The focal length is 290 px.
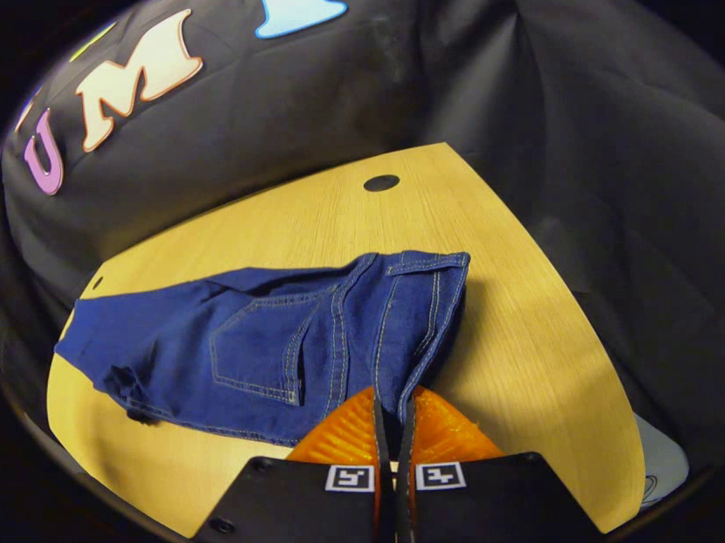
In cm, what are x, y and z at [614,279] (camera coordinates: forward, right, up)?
(37.6, 48.4, -1.8)

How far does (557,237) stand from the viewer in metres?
0.50

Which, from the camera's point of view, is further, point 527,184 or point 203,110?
point 527,184

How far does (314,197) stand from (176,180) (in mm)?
297

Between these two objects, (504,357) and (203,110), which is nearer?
(504,357)

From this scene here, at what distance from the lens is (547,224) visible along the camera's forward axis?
0.51 m

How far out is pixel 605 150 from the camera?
27.6cm

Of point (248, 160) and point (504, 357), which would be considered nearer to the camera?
point (504, 357)

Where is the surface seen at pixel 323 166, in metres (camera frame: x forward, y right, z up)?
(0.447, -0.071, 0.203)

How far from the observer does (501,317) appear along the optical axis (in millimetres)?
180

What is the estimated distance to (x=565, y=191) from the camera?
0.42 m

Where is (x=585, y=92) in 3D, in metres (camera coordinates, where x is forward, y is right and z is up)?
(0.237, 0.337, 0.325)

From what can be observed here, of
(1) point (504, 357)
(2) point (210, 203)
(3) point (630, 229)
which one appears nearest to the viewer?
(1) point (504, 357)

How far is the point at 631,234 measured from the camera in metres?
0.30

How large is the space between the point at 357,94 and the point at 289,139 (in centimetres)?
13.6

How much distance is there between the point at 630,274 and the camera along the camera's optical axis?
32.9 centimetres

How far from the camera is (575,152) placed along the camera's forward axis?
0.34m

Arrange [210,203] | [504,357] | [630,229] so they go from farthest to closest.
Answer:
[210,203]
[630,229]
[504,357]

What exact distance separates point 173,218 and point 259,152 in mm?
260

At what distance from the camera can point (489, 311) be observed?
0.19 m

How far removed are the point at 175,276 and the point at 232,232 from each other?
123 millimetres

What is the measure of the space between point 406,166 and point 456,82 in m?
0.19

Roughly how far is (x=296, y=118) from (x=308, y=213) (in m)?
0.18
